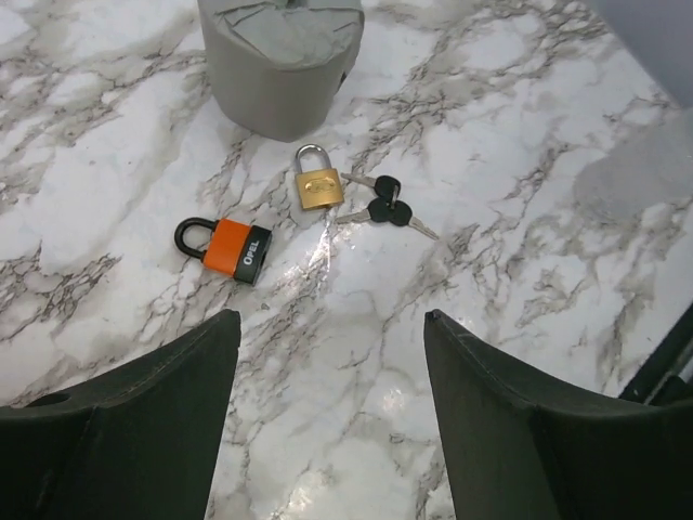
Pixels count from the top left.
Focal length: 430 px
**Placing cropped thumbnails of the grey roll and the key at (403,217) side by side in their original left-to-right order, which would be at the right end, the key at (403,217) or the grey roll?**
The key.

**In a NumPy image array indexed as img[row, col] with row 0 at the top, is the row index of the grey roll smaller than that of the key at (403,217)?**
Yes.

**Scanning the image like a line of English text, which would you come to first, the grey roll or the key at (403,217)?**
The grey roll.

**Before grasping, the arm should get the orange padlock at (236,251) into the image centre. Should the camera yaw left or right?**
Left.

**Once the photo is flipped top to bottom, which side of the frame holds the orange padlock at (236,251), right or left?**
Left.

